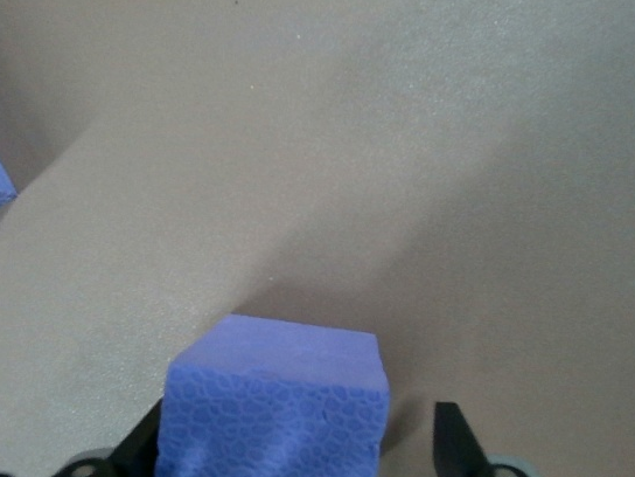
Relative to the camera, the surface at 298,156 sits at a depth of 172 mm.
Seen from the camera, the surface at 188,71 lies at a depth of 173 mm.
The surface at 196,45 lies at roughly 173 mm from the camera.
